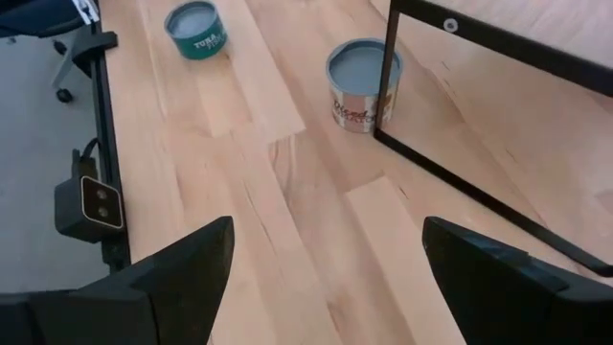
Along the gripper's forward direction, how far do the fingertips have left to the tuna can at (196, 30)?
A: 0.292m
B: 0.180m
A: 0.292m
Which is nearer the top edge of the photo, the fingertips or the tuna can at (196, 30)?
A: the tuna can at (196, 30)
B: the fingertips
A: the tuna can at (196, 30)
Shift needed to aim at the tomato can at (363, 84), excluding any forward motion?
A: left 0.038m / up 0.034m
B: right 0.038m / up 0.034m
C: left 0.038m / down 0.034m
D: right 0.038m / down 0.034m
B: right 0.038m / up 0.034m
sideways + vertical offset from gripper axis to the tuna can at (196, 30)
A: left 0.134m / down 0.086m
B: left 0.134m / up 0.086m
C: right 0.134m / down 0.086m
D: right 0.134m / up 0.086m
B: left 0.134m / up 0.086m
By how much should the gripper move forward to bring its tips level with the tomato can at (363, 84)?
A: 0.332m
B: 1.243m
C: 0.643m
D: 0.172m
D: 0.172m
